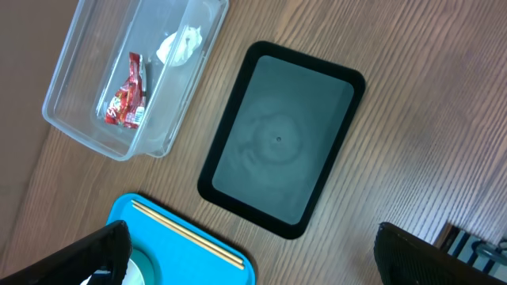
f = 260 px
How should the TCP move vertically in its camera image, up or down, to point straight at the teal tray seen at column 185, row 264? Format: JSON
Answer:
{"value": "down"}
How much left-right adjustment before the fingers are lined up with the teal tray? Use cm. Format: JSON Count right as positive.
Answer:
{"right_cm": -12}
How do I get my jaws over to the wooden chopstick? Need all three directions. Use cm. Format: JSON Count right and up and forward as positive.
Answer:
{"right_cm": -11, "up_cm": -28, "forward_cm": 28}
